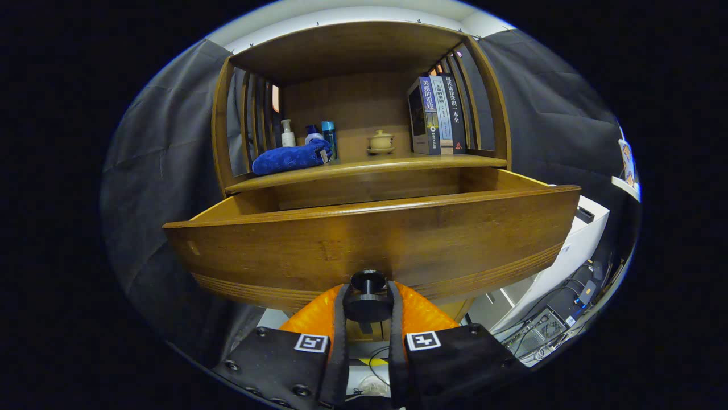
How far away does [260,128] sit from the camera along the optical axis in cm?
40.1

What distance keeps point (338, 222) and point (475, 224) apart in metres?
0.105

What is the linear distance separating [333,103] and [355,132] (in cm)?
14.9

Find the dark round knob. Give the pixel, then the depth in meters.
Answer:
[368,300], 0.107 meters

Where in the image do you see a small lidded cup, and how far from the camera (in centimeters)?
(380, 140), 50.5 centimeters

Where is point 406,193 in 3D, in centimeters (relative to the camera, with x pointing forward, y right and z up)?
(40.8, 8.2, 4.8)

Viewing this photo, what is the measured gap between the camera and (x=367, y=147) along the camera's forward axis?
23.44 inches

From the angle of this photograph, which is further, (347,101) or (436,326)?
(347,101)

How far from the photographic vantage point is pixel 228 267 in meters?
0.148

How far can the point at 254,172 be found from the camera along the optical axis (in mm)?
383

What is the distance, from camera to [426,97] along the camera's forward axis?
13.81 inches

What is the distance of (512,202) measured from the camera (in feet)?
0.402

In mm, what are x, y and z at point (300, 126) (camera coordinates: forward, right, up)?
(558, -244, 349)

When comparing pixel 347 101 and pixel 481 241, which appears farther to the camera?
pixel 347 101

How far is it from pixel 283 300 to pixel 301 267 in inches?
2.64

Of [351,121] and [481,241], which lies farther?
[351,121]

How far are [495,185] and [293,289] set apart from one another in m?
0.354

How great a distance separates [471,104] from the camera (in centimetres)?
31.3

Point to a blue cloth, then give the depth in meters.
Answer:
(289,158), 0.369 meters

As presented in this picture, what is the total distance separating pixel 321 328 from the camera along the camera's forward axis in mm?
77
